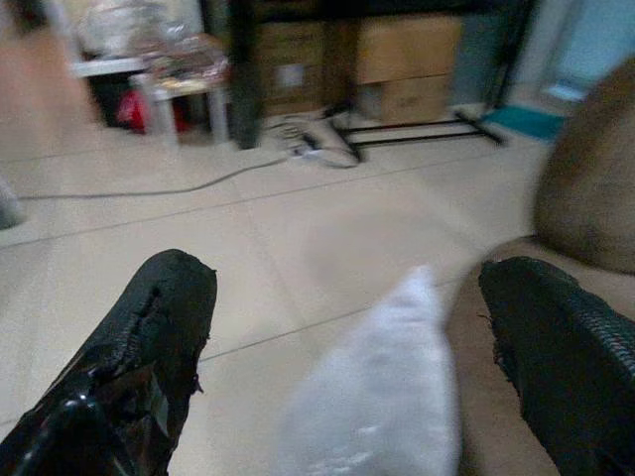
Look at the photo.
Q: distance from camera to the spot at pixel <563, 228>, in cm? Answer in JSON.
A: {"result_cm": 52.7}
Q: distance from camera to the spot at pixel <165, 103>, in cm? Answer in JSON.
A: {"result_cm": 139.2}
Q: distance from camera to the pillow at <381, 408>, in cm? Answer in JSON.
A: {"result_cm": 39.0}
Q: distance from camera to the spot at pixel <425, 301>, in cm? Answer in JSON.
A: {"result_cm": 48.7}
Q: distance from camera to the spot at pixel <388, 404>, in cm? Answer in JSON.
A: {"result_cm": 38.8}
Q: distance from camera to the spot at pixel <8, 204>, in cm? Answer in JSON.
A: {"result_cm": 113.3}
